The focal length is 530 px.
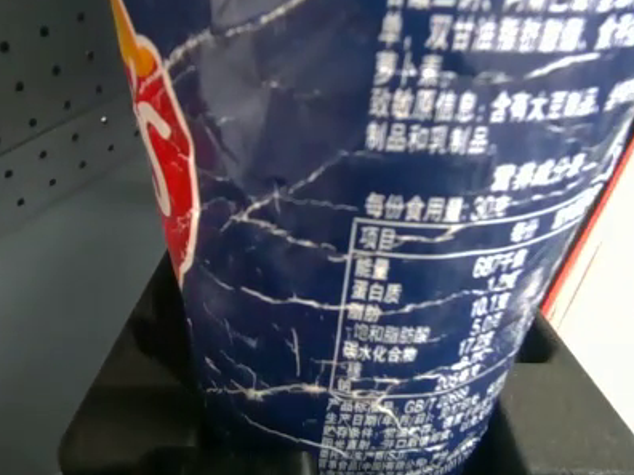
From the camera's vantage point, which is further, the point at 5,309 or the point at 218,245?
the point at 5,309

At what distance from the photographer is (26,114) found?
28.0 cm

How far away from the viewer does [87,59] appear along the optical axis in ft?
0.976

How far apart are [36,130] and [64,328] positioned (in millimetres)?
116

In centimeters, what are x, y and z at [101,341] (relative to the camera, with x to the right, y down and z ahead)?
(-11.7, 5.7, 27.8)

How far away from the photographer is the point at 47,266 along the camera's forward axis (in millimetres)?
304

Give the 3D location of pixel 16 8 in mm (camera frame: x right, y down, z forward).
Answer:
(-149, -114, 247)

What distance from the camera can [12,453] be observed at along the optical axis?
0.764ft

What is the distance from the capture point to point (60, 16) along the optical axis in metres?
0.269

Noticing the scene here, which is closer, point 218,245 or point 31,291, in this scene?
point 218,245

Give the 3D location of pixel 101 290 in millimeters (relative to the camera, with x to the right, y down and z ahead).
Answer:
(-127, 31, 301)

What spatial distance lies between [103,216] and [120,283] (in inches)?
2.20

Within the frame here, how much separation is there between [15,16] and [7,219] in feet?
0.391

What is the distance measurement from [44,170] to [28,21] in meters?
0.090

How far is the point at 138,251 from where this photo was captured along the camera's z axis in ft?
1.062

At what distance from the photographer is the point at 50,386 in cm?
25.7

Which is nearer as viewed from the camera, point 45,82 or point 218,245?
point 218,245

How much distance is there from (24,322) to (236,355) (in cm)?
26.3

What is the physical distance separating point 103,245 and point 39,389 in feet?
0.322

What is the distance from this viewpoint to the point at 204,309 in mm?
64

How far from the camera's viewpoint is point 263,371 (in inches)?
2.51
